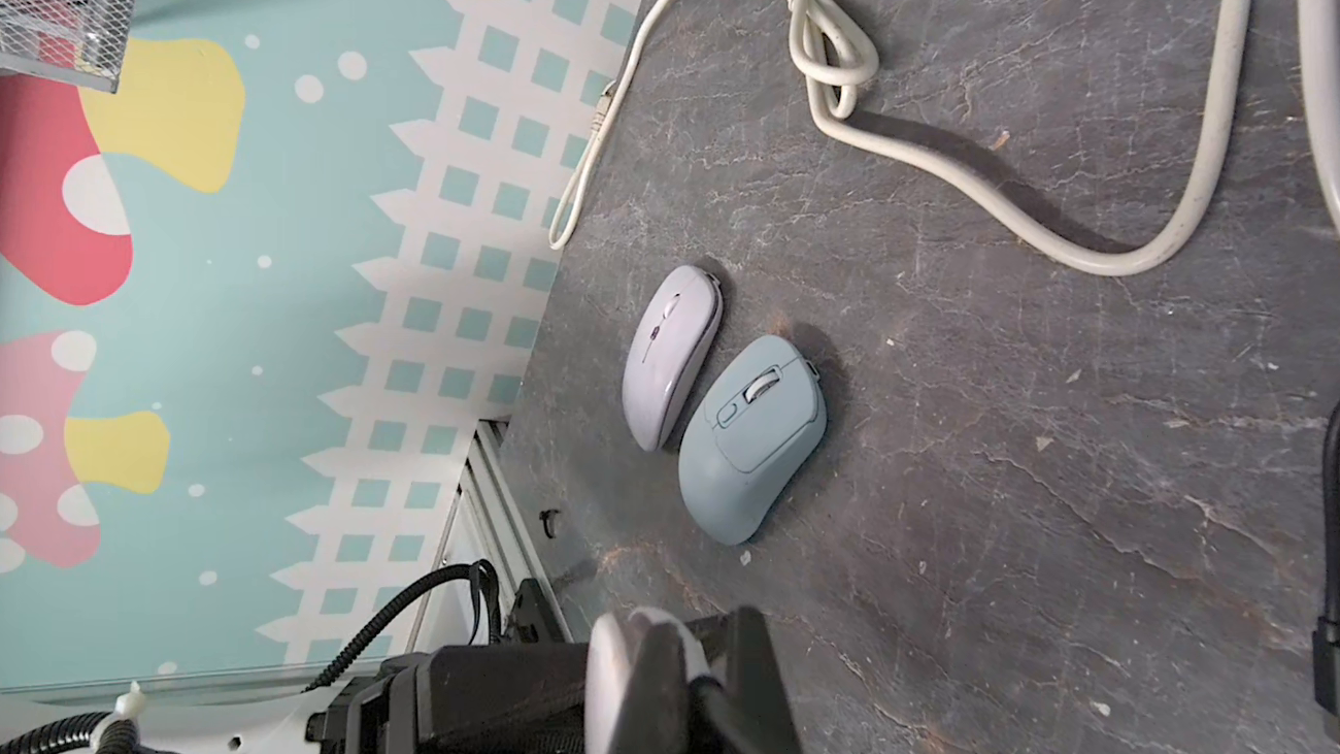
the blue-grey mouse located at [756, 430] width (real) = 5.6 cm
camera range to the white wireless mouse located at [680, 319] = 40.8 cm
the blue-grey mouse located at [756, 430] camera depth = 32.5 cm
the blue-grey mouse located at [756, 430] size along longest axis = 9.5 cm
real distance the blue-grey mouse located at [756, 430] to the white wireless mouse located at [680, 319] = 10.1 cm
